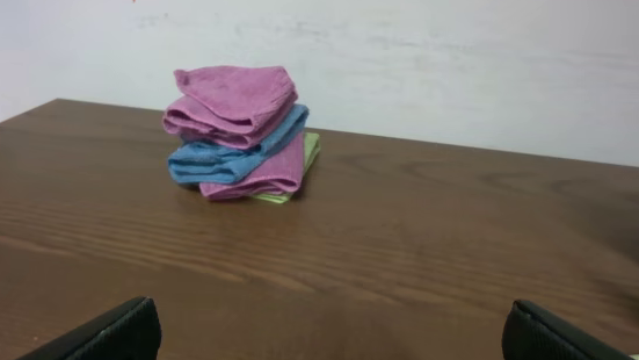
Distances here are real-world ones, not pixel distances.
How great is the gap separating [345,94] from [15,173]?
1.525 feet

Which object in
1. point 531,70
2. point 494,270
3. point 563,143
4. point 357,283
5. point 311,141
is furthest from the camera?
point 563,143

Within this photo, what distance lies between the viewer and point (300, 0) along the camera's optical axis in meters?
0.580

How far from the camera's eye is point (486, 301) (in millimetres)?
323

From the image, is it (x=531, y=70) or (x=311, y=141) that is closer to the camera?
(x=311, y=141)

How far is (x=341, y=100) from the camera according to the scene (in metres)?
0.634

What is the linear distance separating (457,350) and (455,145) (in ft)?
1.296

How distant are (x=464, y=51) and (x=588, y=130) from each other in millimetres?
238

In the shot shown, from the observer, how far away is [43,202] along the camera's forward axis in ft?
1.368

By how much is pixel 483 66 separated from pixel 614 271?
340mm

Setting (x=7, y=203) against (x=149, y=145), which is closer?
(x=7, y=203)

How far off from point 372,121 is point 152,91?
0.400 m

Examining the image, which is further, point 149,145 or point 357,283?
point 149,145

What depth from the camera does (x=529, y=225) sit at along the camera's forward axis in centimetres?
42.4

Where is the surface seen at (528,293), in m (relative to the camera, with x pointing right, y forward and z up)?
(0.189, 0.334, -0.103)

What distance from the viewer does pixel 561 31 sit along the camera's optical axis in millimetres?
534

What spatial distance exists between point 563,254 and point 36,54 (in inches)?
35.00

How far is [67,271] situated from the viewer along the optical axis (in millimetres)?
330

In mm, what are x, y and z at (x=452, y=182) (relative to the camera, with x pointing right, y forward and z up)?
(179, 501, -4)

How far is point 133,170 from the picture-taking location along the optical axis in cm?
48.7

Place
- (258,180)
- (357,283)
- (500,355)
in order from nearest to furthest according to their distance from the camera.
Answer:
(500,355)
(357,283)
(258,180)

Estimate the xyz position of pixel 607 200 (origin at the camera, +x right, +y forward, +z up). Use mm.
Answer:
(380, 483, -27)

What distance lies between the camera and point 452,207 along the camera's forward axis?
0.450 metres
